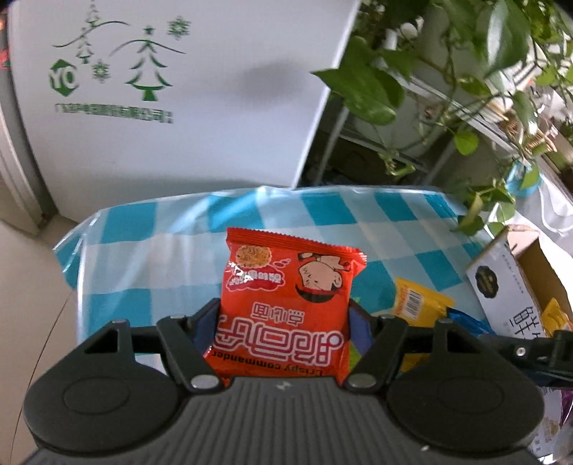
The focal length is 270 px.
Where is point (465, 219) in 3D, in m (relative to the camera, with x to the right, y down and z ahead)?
(0.256, -0.031, 0.313)

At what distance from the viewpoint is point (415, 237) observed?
12.24 inches

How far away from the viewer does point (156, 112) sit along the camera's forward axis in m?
0.25

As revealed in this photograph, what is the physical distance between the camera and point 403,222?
325 millimetres

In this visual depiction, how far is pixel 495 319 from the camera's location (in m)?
0.22

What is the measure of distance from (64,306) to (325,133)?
0.65 metres

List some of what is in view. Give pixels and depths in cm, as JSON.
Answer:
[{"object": "red snack packet", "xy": [289, 300], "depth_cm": 13.6}]

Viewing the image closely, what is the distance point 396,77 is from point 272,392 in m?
0.29

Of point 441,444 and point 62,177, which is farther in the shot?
point 62,177

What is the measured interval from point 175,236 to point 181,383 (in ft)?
0.62

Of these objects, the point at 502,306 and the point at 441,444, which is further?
the point at 502,306

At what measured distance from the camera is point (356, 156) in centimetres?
71.8

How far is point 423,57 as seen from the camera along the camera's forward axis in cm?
25.9

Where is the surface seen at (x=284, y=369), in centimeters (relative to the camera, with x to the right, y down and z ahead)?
(0.0, 6.0, 11.6)

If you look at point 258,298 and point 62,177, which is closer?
point 258,298

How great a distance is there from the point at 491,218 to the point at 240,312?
1.613 feet

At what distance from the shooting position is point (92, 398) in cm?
4.4

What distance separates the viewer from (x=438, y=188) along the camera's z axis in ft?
1.39
